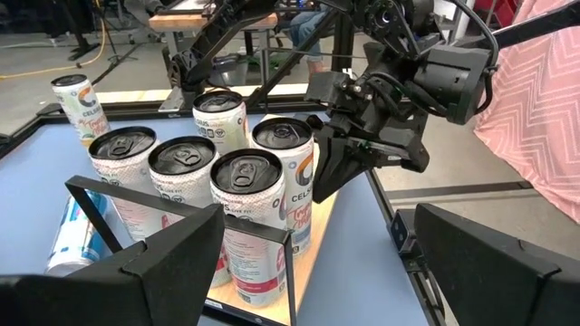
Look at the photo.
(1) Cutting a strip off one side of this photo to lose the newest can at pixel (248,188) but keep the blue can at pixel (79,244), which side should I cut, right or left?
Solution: Right.
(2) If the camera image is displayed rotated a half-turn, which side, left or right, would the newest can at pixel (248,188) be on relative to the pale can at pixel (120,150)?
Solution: Left.
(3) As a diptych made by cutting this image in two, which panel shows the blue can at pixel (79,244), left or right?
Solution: Left.
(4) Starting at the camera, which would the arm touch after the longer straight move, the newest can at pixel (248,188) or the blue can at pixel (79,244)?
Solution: The blue can.
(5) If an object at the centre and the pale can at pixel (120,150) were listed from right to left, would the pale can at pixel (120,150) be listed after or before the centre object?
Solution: After.
